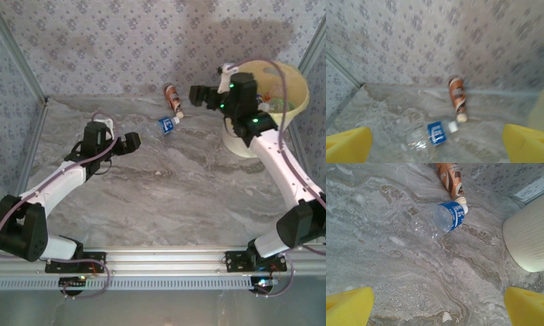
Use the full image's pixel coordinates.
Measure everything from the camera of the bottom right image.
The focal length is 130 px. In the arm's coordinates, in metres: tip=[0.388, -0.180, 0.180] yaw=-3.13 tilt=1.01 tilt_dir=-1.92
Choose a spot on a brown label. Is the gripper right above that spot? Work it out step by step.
Brown label: at (450, 179)
Going straight down, the gripper lands at: (389, 304)
Offset right in the image ~ 0.105 m
Offset up in the image ~ 0.323 m
Image right, in the arm's axes = (cos(yaw), sin(yaw)) = (cos(-3.13), sin(-3.13)) = (-1.000, -0.012)
Image up, in the arm's axes = (-sin(yaw), cos(yaw)) = (0.012, -1.000)
Move = offset right * image right + offset up * image up = 0.105 * (-1.000, -0.012) + 0.323 * (0.012, -1.000) = (-0.101, -0.324) m
New position = tip + move = (0.388, -0.180) + (-0.101, -0.324) = (0.287, -0.504) m
Distance to move = sqrt((-0.101)**2 + (-0.324)**2) = 0.339 m
Lined up (within 0.02 m)? 0.339 >= 0.02, so no
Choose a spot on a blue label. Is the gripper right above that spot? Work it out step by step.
Blue label: at (454, 214)
Going straight down, the gripper lands at: (389, 304)
Offset right in the image ~ 0.096 m
Offset up in the image ~ 0.181 m
Image right, in the arm's axes = (cos(yaw), sin(yaw)) = (cos(-3.13), sin(-3.13)) = (-1.000, -0.012)
Image up, in the arm's axes = (-sin(yaw), cos(yaw)) = (0.012, -1.000)
Move = offset right * image right + offset up * image up = 0.096 * (-1.000, -0.012) + 0.181 * (0.012, -1.000) = (-0.094, -0.182) m
New position = tip + move = (0.388, -0.180) + (-0.094, -0.182) = (0.294, -0.362) m
Distance to move = sqrt((-0.094)**2 + (-0.182)**2) = 0.205 m
Lined up (within 0.02 m)? 0.205 >= 0.02, so no
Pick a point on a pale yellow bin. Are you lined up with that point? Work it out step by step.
Pale yellow bin: at (527, 241)
Going straight down, the gripper lands at: (389, 304)
Offset right in the image ~ 0.357 m
Offset up in the image ~ 0.180 m
Image right, in the arm's axes = (cos(yaw), sin(yaw)) = (cos(-3.13), sin(-3.13)) = (-1.000, -0.012)
Image up, in the arm's axes = (-sin(yaw), cos(yaw)) = (0.012, -1.000)
Move = offset right * image right + offset up * image up = 0.357 * (-1.000, -0.012) + 0.180 * (0.012, -1.000) = (-0.355, -0.184) m
New position = tip + move = (0.388, -0.180) + (-0.355, -0.184) = (0.033, -0.364) m
Distance to move = sqrt((-0.355)**2 + (-0.184)**2) = 0.400 m
Lined up (within 0.02 m)? 0.400 >= 0.02, so no
